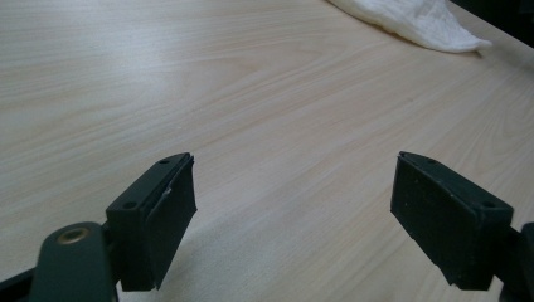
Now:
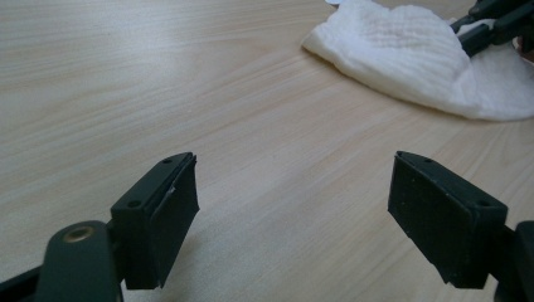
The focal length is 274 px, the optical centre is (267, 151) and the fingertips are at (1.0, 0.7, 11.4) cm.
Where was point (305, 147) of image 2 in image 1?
[290, 161]
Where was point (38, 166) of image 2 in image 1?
[31, 183]
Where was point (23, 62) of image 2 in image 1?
[18, 82]
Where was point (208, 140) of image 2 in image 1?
[197, 155]
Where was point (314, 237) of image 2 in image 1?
[302, 242]
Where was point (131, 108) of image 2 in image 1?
[123, 126]
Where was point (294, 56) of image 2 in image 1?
[281, 74]
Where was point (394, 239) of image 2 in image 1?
[382, 241]
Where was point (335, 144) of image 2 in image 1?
[319, 156]
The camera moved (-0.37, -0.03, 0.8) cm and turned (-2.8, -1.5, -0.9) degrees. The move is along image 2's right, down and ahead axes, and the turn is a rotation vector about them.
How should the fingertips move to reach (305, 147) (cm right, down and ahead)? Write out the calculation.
Match in image 1: (290, 161)
Lens distortion: small
With the camera's turn undone = (290, 161) rotated by (2.8, 1.5, 0.9) degrees = (297, 148)
Disparity in x = 297 - 305 = -8 px, too small to triangulate
Estimated depth ~ 16.5 cm
Right of the camera = (x - centre x) * depth / focal length = (305 - 267) * 16.5 / 274 = 2.3 cm
Down from the camera = (y - centre y) * depth / focal length = (147 - 151) * 16.5 / 274 = -0.2 cm
From the fingertips = (right, down, depth) - fingertips = (2.3, -0.2, 16.5) - (1.0, 0.7, 11.4) = (1.3, -0.9, 5.1) cm
Between the fingers? no
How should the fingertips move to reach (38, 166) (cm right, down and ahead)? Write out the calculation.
Match in image 1: (31, 183)
Lens distortion: small
With the camera's turn undone = (31, 183) rotated by (2.8, 1.5, 0.9) degrees = (44, 165)
Disparity in x = 44 - 38 = 6 px, too small to triangulate
Estimated depth ~ 12.2 cm
Right of the camera = (x - centre x) * depth / focal length = (38 - 267) * 12.2 / 274 = -10.2 cm
Down from the camera = (y - centre y) * depth / focal length = (166 - 151) * 12.2 / 274 = 0.7 cm
From the fingertips = (right, down, depth) - fingertips = (-10.2, 0.7, 12.2) - (1.0, 0.7, 11.4) = (-11.2, 0.0, 0.8) cm
Between the fingers? no
